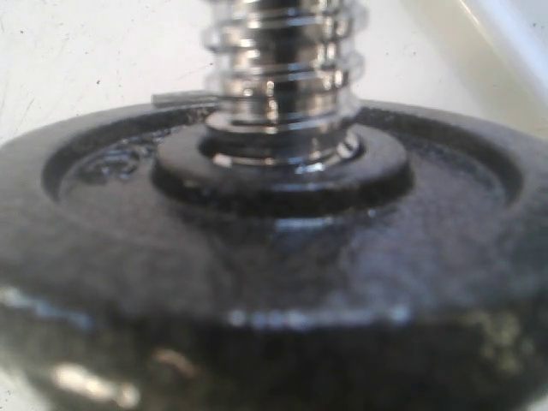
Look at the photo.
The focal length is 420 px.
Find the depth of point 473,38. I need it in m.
Close to 0.177 m.
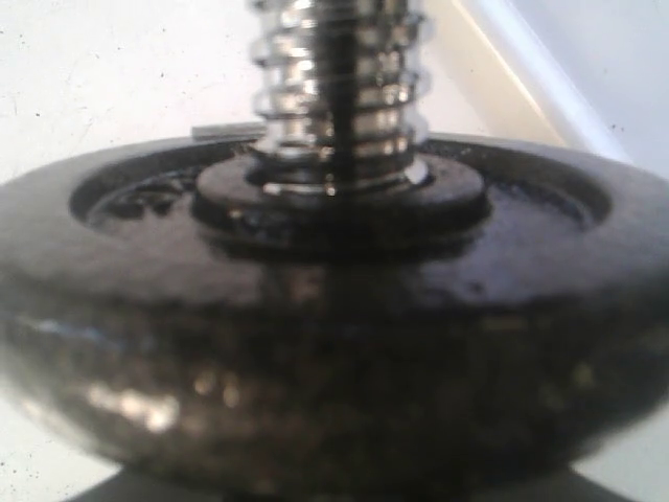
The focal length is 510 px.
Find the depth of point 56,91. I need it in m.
Close to 0.185 m.
